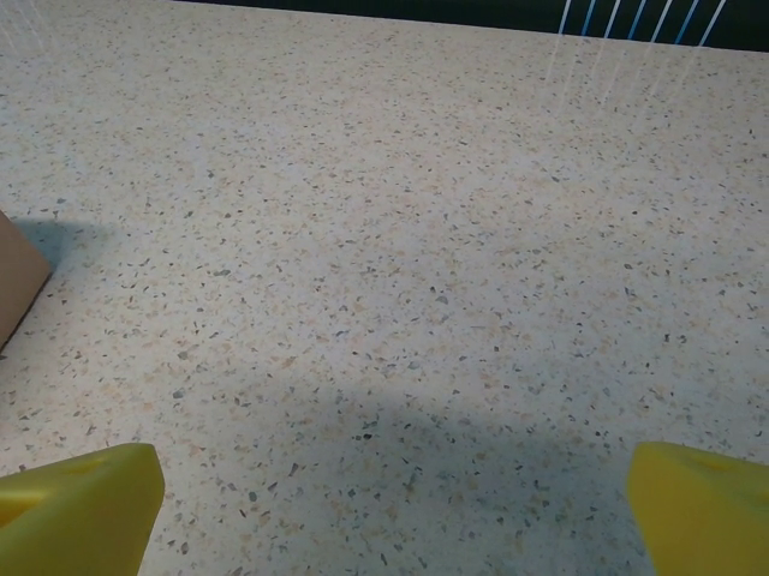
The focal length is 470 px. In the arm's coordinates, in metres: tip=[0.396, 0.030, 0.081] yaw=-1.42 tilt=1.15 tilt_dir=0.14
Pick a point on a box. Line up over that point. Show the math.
Box: at (25, 270)
Where the gripper would land: (388, 545)
Error right in the picture ≈ -0.156 m
Error up in the picture ≈ 0.102 m
Picture right, in the arm's axes = (cos(yaw), sin(yaw)) = (cos(-1.42), sin(-1.42)) = (0.150, -0.989)
Picture up, in the arm's axes = (-sin(yaw), cos(yaw)) = (0.989, 0.150)
Move = error right × picture right + error up × picture up = -0.156 × (0.150, -0.989) + 0.102 × (0.989, 0.150) = (0.077, 0.170) m
Goal = tip + move = (0.396, 0.030) + (0.077, 0.170) = (0.473, 0.200) m
Length of the move = √(0.077² + 0.170²) = 0.187 m
Lined up before moving (within 0.02 m)? 0.187 ≥ 0.02, so no
